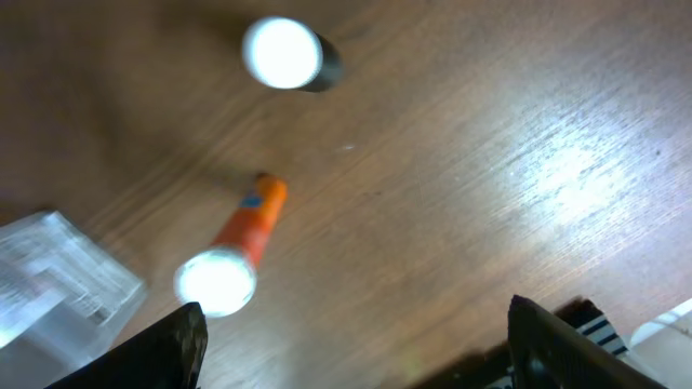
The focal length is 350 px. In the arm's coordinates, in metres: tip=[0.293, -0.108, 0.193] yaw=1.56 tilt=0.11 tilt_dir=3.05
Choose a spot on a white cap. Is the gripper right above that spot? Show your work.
White cap: at (214, 277)
Spot straight below the gripper: (342, 159)
Error right in the image ≈ -0.059 m
Error up in the image ≈ -0.025 m
Image right, in the arm's axes = (cos(yaw), sin(yaw)) = (cos(1.56), sin(1.56)) = (0.011, 1.000)
Image up, in the arm's axes = (-sin(yaw), cos(yaw)) = (-1.000, 0.011)
Move = error right * image right + error up * image up = -0.059 * (0.011, 1.000) + (-0.025) * (-1.000, 0.011) = (0.024, -0.059) m
New position = tip + move = (0.293, -0.108) + (0.024, -0.059) = (0.317, -0.167) m
Distance to move = sqrt(0.024^2 + (-0.059)^2) = 0.064 m
Lined up (within 0.02 m)? 0.064 >= 0.02, so no
